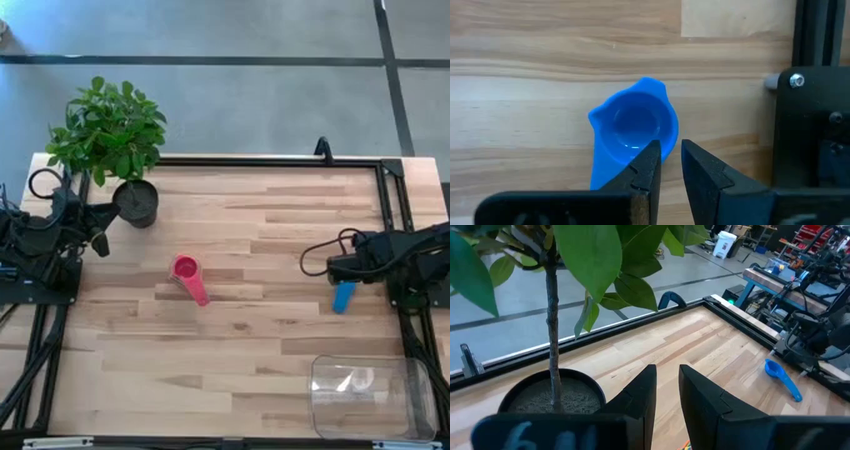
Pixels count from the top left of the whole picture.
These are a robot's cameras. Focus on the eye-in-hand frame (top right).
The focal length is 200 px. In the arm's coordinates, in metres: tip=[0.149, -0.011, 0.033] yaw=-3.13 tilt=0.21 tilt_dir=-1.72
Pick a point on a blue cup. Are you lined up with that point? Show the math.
Blue cup: at (634, 132)
Where the gripper would land: (669, 136)
Offset right in the image: about -0.023 m
Offset up in the image: about 0.000 m
Image right, in the arm's axes = (cos(yaw), sin(yaw)) = (cos(-3.13), sin(-3.13)) = (-1.000, -0.012)
Image up, in the arm's axes = (-sin(yaw), cos(yaw)) = (0.012, -1.000)
Move = offset right * image right + offset up * image up = -0.023 * (-1.000, -0.012) + 0.000 * (0.012, -1.000) = (0.023, 0.000) m
Target = tip + move = (0.149, -0.011) + (0.023, 0.000) = (0.172, -0.011) m
Length of the move = sqrt(0.023^2 + 0.000^2) = 0.023 m
Lined up (within 0.02 m)? 0.023 >= 0.02, so no
